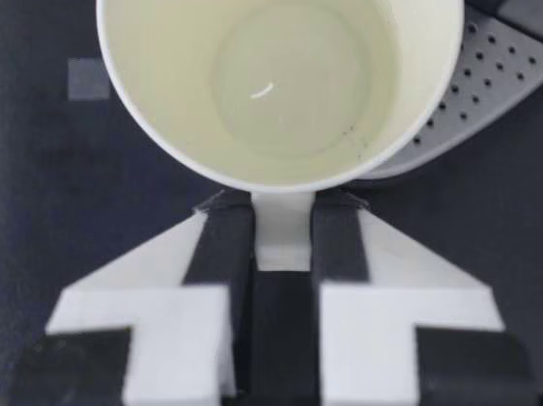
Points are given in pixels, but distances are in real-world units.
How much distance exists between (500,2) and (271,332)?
0.169 metres

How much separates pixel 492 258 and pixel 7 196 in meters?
0.222

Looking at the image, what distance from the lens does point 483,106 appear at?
0.251 metres

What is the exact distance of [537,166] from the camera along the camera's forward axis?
0.281 m

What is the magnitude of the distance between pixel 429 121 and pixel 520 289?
89 millimetres

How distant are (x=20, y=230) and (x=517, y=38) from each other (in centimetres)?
23.1

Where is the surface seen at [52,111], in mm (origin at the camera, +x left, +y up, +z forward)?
(101, 42, 284)

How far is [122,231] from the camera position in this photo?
27.9 cm

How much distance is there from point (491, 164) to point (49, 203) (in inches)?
7.96

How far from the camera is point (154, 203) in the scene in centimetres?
28.0

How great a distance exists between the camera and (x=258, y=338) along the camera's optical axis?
0.275 meters

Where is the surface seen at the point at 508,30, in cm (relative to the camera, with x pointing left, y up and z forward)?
(-9.8, 7.2, 25.4)

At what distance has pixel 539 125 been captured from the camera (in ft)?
0.929

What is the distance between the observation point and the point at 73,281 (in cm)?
27.7

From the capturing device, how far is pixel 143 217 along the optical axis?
0.918 feet

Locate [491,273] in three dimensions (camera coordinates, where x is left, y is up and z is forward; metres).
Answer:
(-0.099, -0.032, 0.277)

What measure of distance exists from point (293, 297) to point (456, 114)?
0.106m

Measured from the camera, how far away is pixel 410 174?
9.85 inches
